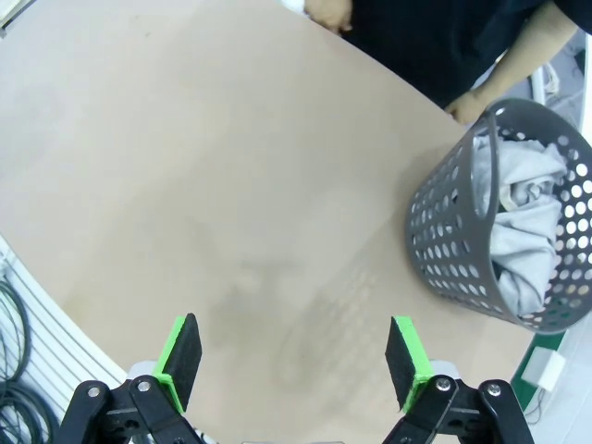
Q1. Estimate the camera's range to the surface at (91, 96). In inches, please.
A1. I'd say 16.6in.

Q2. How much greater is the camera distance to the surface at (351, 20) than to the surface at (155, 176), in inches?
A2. The surface at (351, 20) is 2.9in farther back.

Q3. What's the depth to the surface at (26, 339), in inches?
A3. The camera is 18.7in from the surface at (26, 339).

